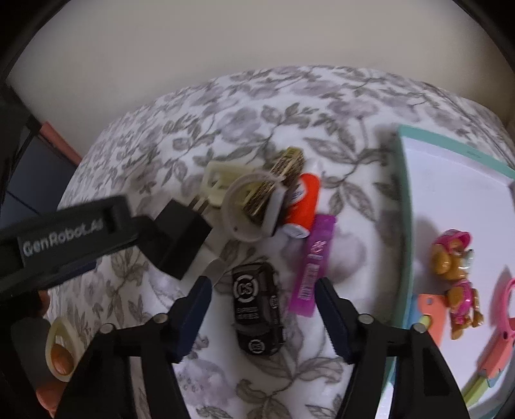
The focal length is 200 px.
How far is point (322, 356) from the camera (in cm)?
11.7
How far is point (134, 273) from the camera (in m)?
0.192
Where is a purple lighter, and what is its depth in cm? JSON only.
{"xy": [315, 259], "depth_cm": 13.8}
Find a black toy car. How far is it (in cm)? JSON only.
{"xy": [258, 326], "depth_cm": 11.9}
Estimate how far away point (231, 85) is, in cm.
30.7
